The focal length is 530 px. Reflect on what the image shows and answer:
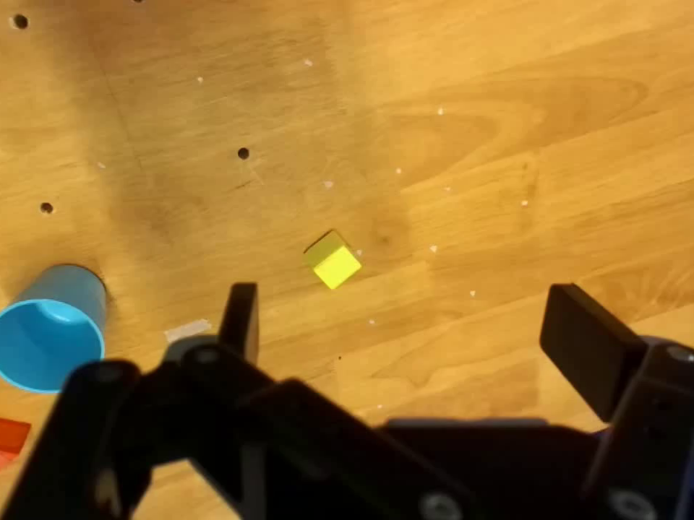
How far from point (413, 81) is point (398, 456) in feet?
1.30

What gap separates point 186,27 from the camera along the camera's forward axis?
0.38 meters

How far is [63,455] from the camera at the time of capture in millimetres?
81

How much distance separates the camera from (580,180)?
0.50m

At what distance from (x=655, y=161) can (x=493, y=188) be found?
0.16 m

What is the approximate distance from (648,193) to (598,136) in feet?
0.28

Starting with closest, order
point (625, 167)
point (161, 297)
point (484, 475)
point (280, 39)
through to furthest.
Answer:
point (484, 475), point (280, 39), point (161, 297), point (625, 167)

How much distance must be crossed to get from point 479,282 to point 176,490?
1.227 ft

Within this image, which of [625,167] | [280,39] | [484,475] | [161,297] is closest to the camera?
[484,475]

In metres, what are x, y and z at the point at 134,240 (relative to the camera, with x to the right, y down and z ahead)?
(-0.175, -0.016, 0.424)

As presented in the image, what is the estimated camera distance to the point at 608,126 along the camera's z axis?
489 millimetres

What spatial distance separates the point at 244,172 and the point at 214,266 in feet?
0.28

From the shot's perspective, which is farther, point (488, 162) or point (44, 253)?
point (488, 162)

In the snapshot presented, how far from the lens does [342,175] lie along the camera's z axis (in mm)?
446

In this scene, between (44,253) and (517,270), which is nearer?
(44,253)

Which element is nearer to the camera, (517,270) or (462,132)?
(462,132)

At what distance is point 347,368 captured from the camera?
524mm

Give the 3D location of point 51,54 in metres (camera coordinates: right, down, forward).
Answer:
(-0.207, -0.145, 0.360)

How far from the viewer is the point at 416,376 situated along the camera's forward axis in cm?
54.9

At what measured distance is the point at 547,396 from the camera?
1.979 feet

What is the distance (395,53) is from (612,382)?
0.35 m

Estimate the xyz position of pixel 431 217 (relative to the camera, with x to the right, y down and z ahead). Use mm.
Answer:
(75, -38, 482)

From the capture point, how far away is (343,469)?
7.5 centimetres
